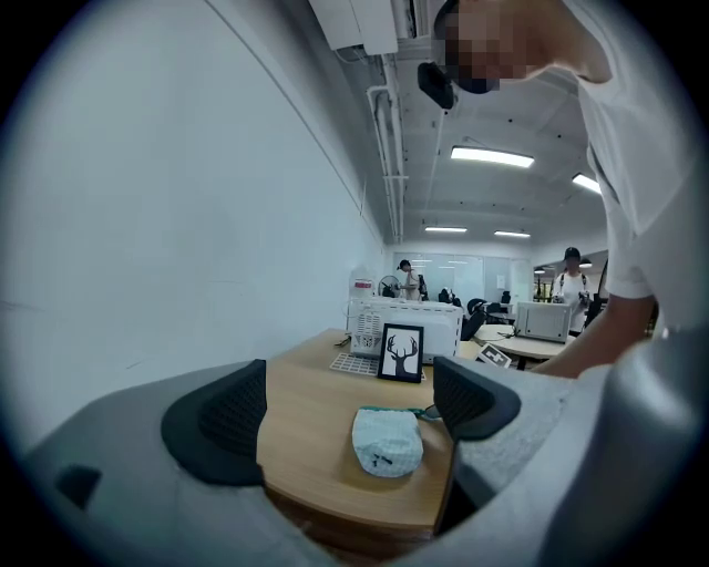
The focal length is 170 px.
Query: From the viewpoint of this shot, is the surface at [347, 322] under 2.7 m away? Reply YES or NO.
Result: YES
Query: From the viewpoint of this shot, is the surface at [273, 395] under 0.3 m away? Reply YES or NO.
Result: NO
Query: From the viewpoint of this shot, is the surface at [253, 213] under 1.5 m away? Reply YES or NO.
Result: YES
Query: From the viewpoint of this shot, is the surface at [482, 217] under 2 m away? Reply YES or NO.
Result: NO
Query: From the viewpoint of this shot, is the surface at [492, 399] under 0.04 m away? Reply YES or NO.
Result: NO
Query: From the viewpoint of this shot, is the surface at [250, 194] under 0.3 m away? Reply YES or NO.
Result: NO
